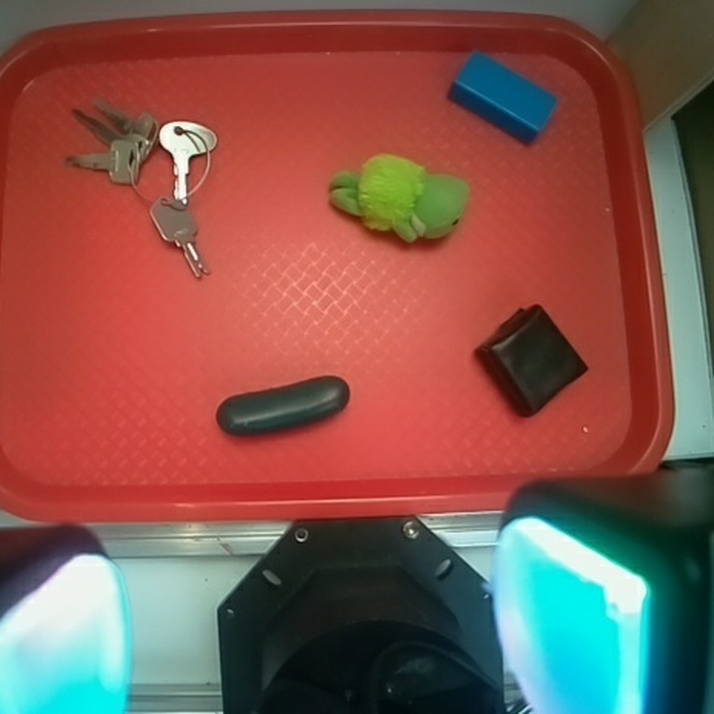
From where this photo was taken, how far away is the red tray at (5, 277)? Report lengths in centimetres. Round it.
28 cm.

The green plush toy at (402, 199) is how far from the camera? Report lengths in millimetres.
259 mm.

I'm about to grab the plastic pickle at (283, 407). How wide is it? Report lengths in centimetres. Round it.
2 cm.

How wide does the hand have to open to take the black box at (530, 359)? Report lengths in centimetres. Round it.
4 cm.

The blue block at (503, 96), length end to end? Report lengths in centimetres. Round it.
6 cm.

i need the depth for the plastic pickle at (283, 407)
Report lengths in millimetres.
264 mm.

